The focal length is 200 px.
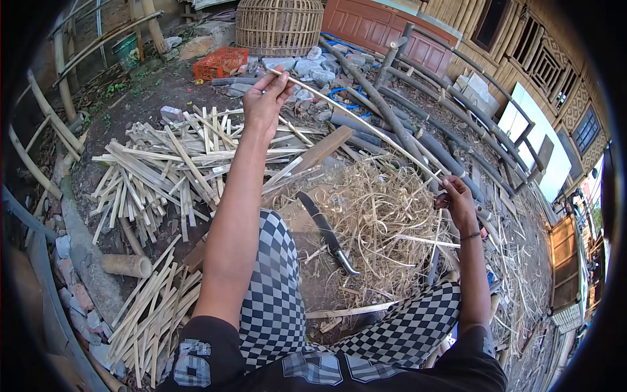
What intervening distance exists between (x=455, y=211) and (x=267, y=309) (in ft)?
1.520

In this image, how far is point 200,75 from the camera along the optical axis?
1.220 metres

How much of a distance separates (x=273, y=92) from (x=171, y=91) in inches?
49.67

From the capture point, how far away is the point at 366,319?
62.1 centimetres

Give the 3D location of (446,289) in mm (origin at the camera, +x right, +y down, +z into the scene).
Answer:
(316, 224, 347)

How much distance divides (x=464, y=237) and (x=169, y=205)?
1.018 metres

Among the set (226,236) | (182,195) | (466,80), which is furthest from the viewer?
(466,80)

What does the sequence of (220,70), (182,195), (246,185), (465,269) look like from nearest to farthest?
1. (246,185)
2. (465,269)
3. (182,195)
4. (220,70)

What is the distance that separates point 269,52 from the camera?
1.361 m

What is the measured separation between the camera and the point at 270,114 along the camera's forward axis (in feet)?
1.041

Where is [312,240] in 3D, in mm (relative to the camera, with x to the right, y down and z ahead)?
(7, 177, 745)

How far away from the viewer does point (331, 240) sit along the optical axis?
735 mm

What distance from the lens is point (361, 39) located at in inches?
80.91

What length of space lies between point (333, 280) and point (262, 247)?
0.431 meters

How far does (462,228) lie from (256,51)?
183.5cm

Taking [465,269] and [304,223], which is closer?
[465,269]

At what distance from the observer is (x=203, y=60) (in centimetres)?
113.4

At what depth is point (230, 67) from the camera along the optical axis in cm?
122.3

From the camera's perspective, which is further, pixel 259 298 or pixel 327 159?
pixel 327 159

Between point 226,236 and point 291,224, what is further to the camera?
point 291,224

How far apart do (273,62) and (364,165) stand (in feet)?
3.928

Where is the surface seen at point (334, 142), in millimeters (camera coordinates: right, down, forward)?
(115, -247, 961)

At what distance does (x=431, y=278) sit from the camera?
737 millimetres
